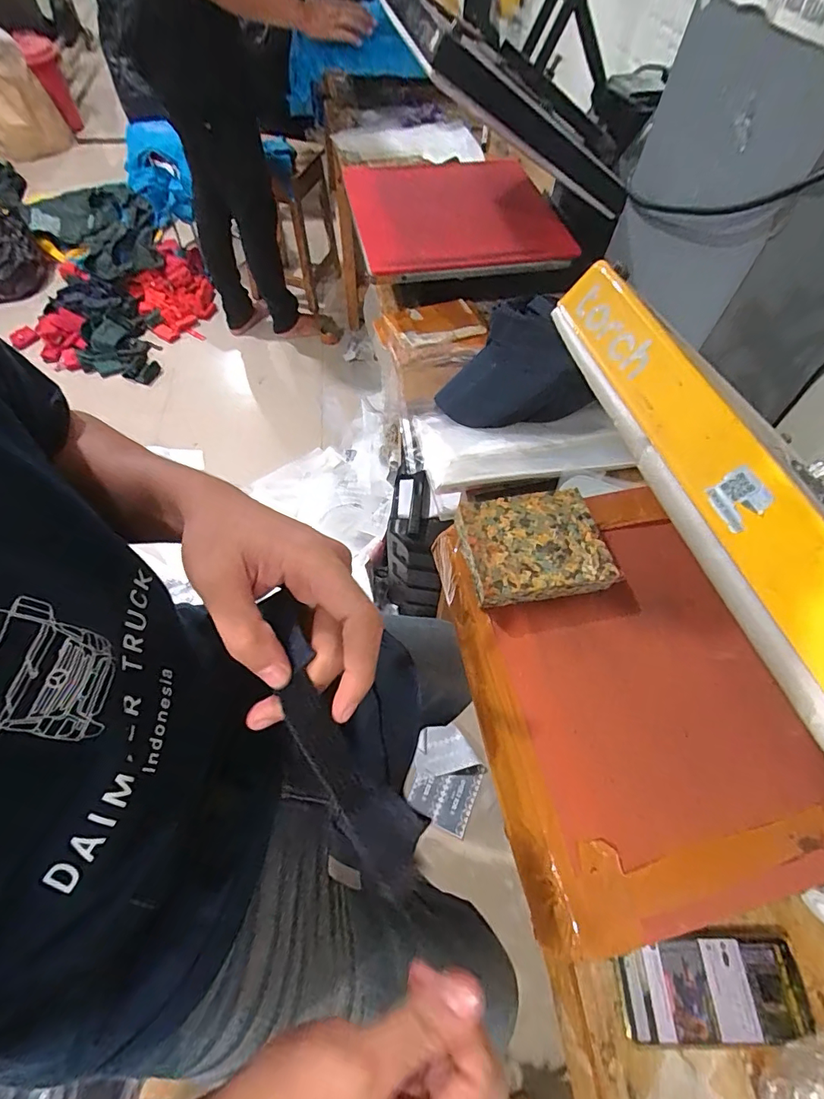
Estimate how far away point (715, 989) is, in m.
0.42
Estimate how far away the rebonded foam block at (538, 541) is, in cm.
48.1
